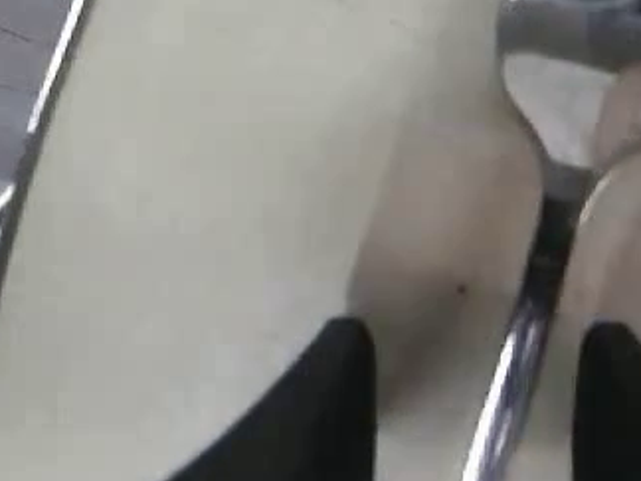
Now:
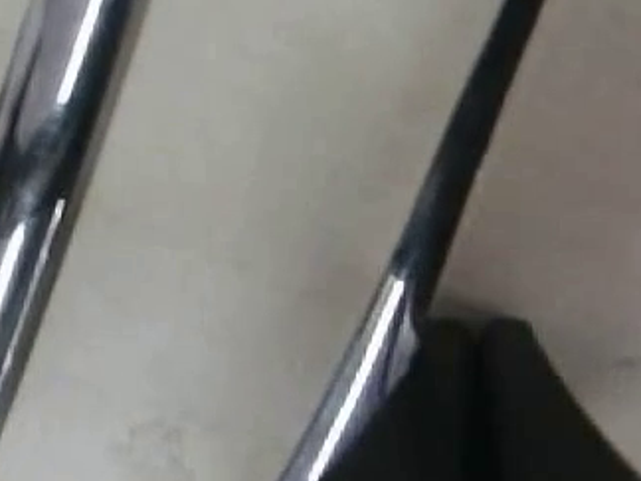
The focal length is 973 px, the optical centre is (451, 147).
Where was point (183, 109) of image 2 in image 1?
[20, 475]
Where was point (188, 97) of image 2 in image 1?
[24, 466]
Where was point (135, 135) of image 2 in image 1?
out of view
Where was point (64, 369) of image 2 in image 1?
out of view
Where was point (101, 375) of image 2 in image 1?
out of view
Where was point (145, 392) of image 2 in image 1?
out of view
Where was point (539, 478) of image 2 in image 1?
on the gripper
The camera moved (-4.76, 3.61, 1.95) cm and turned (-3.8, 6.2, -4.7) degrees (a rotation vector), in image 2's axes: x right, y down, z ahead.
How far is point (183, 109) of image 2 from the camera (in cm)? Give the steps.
In image 1: (20, 475)
Lens distortion: small
Without the rotation = (20, 475) rotated by (3.8, -6.2, 4.7) degrees = (-127, 379)
Shift in x = -127 − 183 = -310 px
Pixels from centre = -127 − 451 = -578 px
Depth = (focal length × move right − pixels from centre × move ahead) / shift = (973 × (-4.76) − (-578) × 1.95) / (-310) = (-4631.48 − (-1127.1)) / (-310) = -3504.38 / (-310) = 11.3 cm
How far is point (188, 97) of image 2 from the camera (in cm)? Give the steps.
In image 1: (24, 466)
Lens distortion: small
Without the rotation = (24, 466) rotated by (3.8, -6.2, 4.7) degrees = (-122, 370)
Shift in x = -122 − 188 = -310 px
Pixels from centre = -122 − 451 = -573 px
Depth = (focal length × move right − pixels from centre × move ahead) / shift = (973 × (-4.76) − (-573) × 1.95) / (-310) = (-4631.48 − (-1117.35)) / (-310) = -3514.13 / (-310) = 11.3 cm
